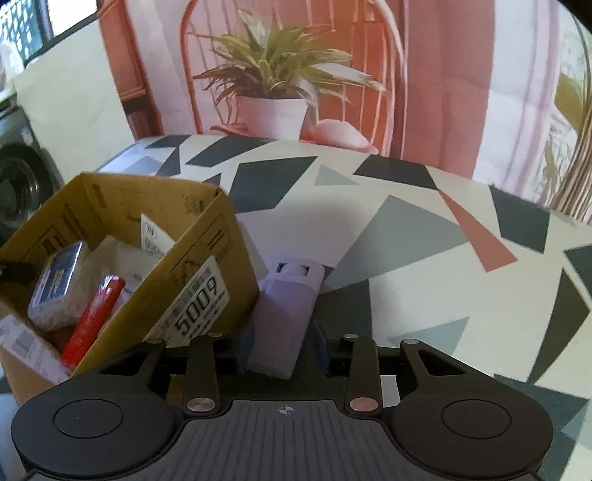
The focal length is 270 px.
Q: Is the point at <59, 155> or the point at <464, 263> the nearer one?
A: the point at <464, 263>
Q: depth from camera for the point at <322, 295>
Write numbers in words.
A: twenty-two centimetres
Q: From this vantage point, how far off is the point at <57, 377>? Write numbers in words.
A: thirteen centimetres
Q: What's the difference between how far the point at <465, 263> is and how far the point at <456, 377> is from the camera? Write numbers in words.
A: sixteen centimetres
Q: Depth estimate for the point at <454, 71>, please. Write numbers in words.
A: twenty-three centimetres
